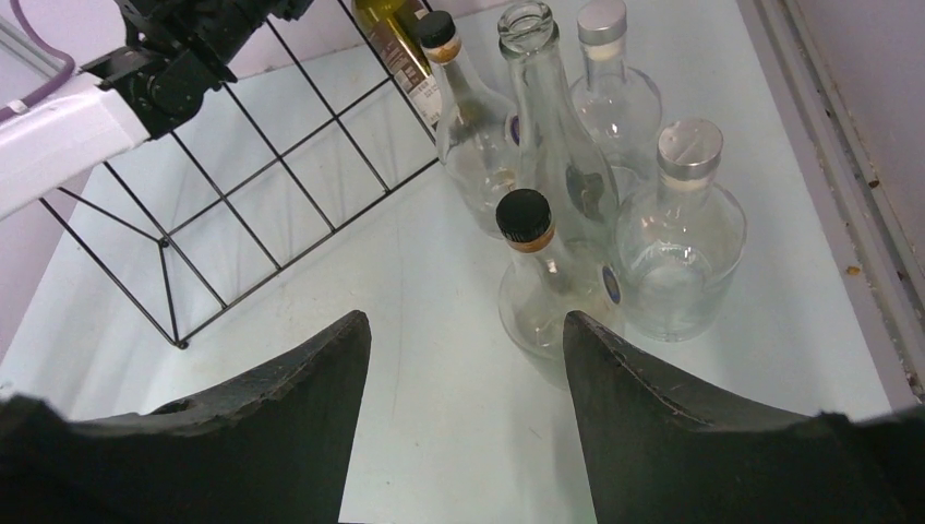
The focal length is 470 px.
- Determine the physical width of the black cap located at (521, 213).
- About 0.028 metres across.
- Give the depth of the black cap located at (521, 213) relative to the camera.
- The black cap located at (521, 213) sits about 0.241 metres away.
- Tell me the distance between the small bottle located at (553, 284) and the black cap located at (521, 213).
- 0.065 metres
